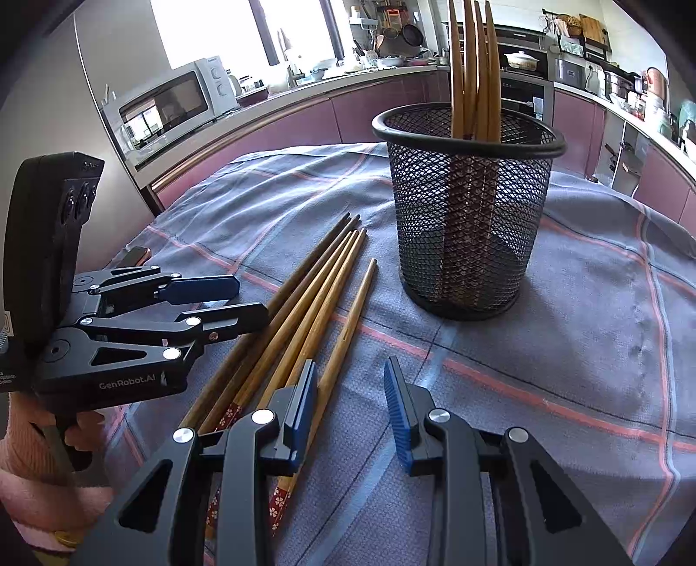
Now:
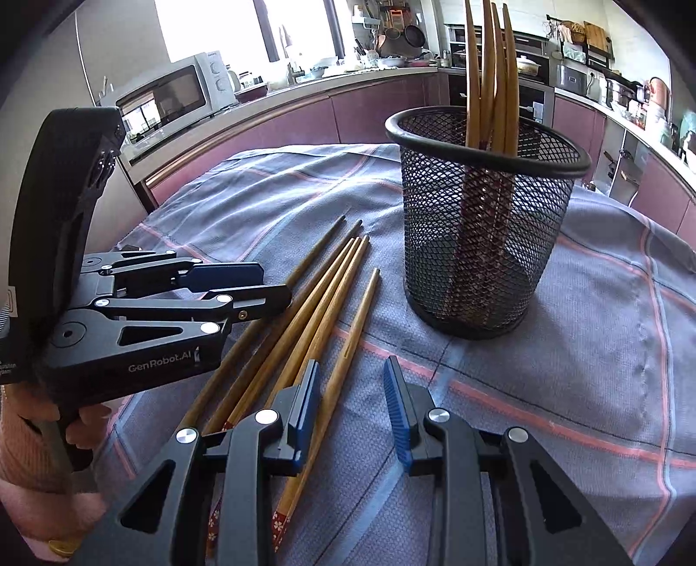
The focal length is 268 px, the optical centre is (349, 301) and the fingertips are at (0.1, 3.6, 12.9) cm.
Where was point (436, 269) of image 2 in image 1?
[429, 258]
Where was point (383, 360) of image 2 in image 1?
[379, 343]
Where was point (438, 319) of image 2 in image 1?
[431, 302]
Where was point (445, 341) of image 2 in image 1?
[438, 323]
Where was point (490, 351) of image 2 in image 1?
[481, 332]
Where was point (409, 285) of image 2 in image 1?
[403, 272]
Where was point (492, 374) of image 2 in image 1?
[484, 353]
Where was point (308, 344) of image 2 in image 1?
[307, 330]
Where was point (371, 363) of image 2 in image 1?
[367, 344]
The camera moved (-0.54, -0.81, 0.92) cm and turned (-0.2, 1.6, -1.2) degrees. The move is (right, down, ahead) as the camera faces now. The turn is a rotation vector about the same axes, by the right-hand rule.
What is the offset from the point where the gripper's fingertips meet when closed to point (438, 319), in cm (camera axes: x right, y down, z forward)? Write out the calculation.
Same point in image 1: (431, 302)
Lens distortion: small
Corrected for the turn = (431, 302) rotated by (0.2, -1.6, 1.2) degrees = (423, 303)
Disparity in y = 303 - 319 = -16 px
Pixels from centre = 303 - 301 = 2 px
Depth = (focal length · move down - pixels from centre · move ahead) / disparity = (268 · (-0.81) - 2 · 0.92) / (-16) = (-217.08 - 1.84) / (-16) = -218.92 / (-16) = 13.7 cm
Right of the camera ≈ 4.8 cm
Down from the camera ≈ 1.0 cm
Offset = (right, down, depth) - fingertips = (4.8, 1.0, 13.7) - (0.1, 3.6, 12.9) = (4.7, -2.6, 0.8) cm
Between the fingers? no
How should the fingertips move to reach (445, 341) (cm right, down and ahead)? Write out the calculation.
Same point in image 1: (438, 323)
Lens distortion: too large to triangulate
Depth by eye ≈ 12.8 cm
Right of the camera ≈ 4.9 cm
Down from the camera ≈ 2.0 cm
Offset = (right, down, depth) - fingertips = (4.9, 2.0, 12.8) - (0.1, 3.6, 12.9) = (4.8, -1.6, -0.1) cm
Between the fingers? maybe
